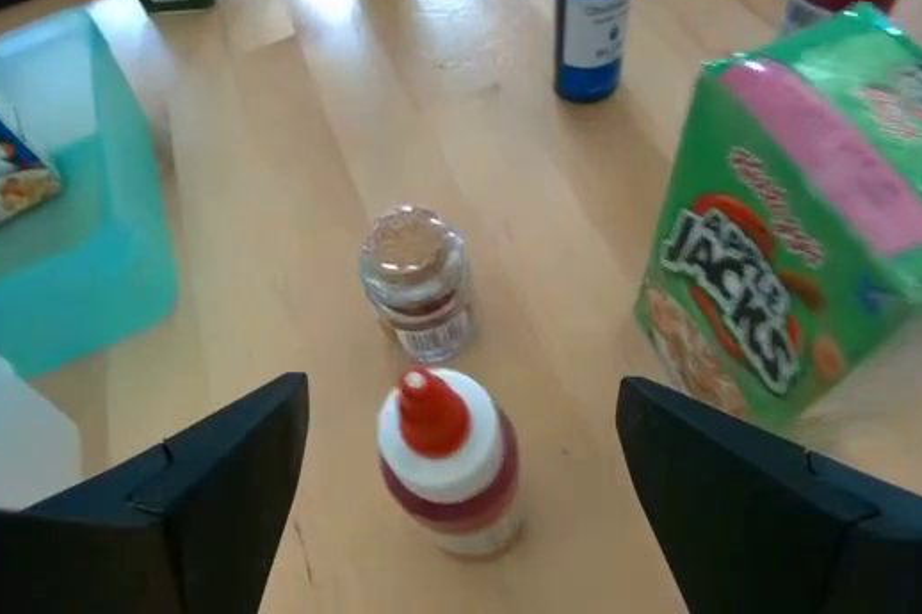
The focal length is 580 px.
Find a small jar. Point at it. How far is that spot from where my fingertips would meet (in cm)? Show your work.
Where the fingertips would meet: at (460, 400), depth ~ 11.0 cm
Small jar: at (412, 255), depth ~ 19.7 cm
Forward = object depth - fingertip depth = 19.7 - 11.0 = 8.7 cm
Right of the fingertips ~ -0.9 cm
Down from the fingertips ~ -3.4 cm
Distance = sqrt(forward**2 + right**2 + down**2) = sqrt(8.7**2 + (-0.9)**2 + (-3.4)**2) = 9.4 cm
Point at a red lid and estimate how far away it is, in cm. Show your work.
Location: (431, 406)
Opposite edges: (401, 412), (467, 412)
Size in the image = 467 - 401 = 66 px
Physical size ~ 1.4 cm
Distance = focal length * physical size / size in the image = 580 * 1.4 / 66 = 12.3 cm
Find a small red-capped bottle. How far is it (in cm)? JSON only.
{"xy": [447, 438], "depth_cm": 11.8}
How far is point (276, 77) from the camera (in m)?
0.360
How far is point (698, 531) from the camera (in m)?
0.080
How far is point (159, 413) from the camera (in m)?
0.251
